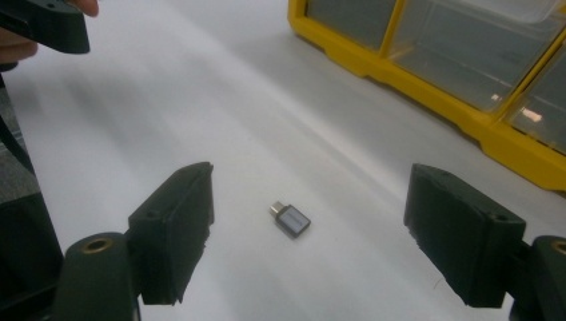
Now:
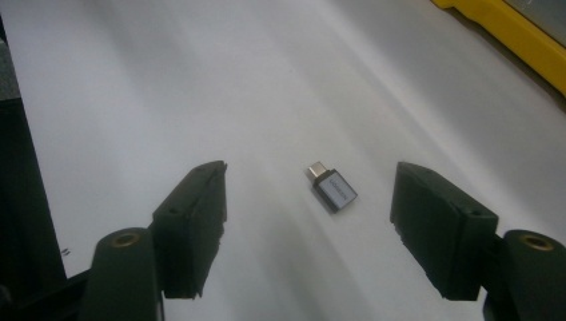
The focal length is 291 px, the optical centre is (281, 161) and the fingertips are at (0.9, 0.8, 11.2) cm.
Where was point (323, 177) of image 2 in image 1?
[282, 212]
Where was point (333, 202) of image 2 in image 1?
[292, 229]
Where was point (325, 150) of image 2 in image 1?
[282, 192]
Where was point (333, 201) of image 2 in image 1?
[291, 228]
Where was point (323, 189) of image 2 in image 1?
[283, 220]
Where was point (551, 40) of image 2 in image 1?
[441, 91]
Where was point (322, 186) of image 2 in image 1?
[282, 218]
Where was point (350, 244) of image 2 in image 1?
[310, 260]
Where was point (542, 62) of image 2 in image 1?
[440, 107]
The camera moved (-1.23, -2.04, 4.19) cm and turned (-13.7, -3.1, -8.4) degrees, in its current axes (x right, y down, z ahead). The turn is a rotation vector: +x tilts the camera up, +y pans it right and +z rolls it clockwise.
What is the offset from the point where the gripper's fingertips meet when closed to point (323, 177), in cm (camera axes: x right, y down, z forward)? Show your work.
In image 1: (282, 212)
Lens distortion: small
With the camera's turn undone = (282, 212) rotated by (13.7, 3.1, 8.4) degrees = (295, 143)
Disparity in y = 143 - 177 = -34 px
Pixels from centre = 143 - 161 = -18 px
Depth = (focal length * move down - pixels from centre * move ahead) / disparity = (291 * (-2.04) - (-18) * 4.19) / (-34) = (-593.64 - (-75.42)) / (-34) = -518.22 / (-34) = 15.2 cm
Right of the camera = (x - centre x) * depth / focal length = (323 - 281) * 15.2 / 291 = 2.2 cm
Down from the camera = (y - centre y) * depth / focal length = (177 - 161) * 15.2 / 291 = 0.8 cm
Offset = (right, down, depth) - fingertips = (2.2, 0.8, 15.2) - (0.9, 0.8, 11.2) = (1.3, 0.0, 4.0) cm
Between the fingers? no
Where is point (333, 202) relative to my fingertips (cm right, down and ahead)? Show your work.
In image 1: (292, 229)
Lens distortion: small
With the camera's turn undone = (292, 229) rotated by (13.7, 3.1, 8.4) degrees = (303, 161)
Disparity in y = 161 - 202 = -41 px
Pixels from centre = 161 - 161 = 0 px
Depth = (focal length * move down - pixels from centre * move ahead) / disparity = (291 * (-2.04) - 0 * 4.19) / (-41) = (-593.64 - 0) / (-41) = -593.64 / (-41) = 14.5 cm
Right of the camera = (x - centre x) * depth / focal length = (333 - 281) * 14.5 / 291 = 2.6 cm
Down from the camera = (y - centre y) * depth / focal length = (202 - 161) * 14.5 / 291 = 2.0 cm
Offset = (right, down, depth) - fingertips = (2.6, 2.0, 14.5) - (0.9, 0.8, 11.2) = (1.7, 1.2, 3.3) cm
Between the fingers? no
